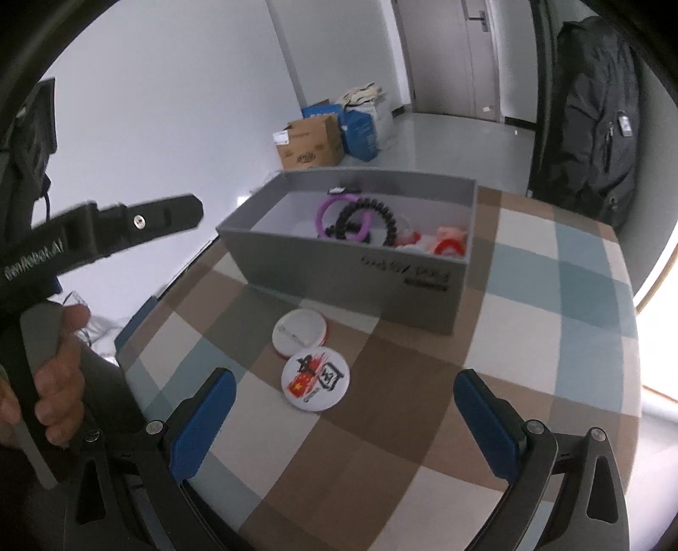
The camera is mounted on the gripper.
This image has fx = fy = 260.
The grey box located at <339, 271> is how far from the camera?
0.155 meters.
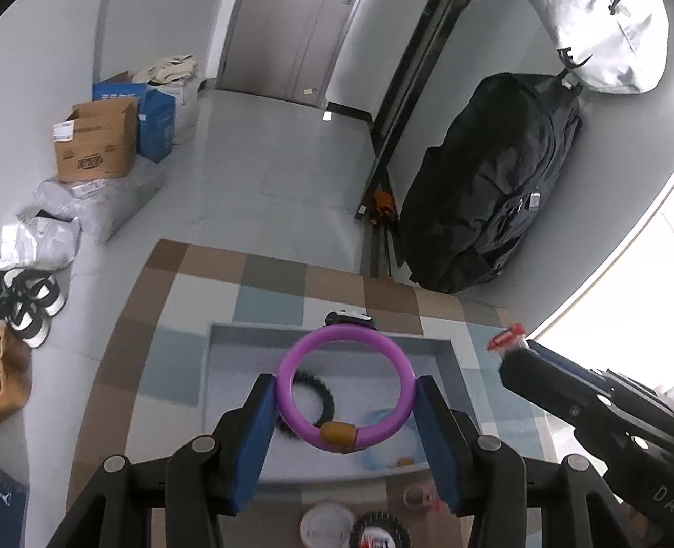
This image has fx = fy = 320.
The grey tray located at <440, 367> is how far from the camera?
0.236 meters.
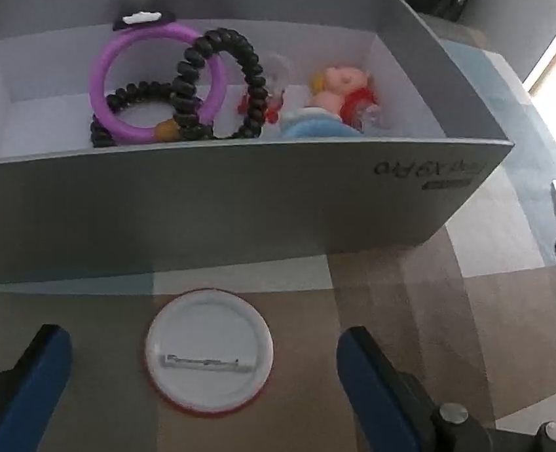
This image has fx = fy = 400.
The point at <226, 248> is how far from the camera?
0.128 meters.
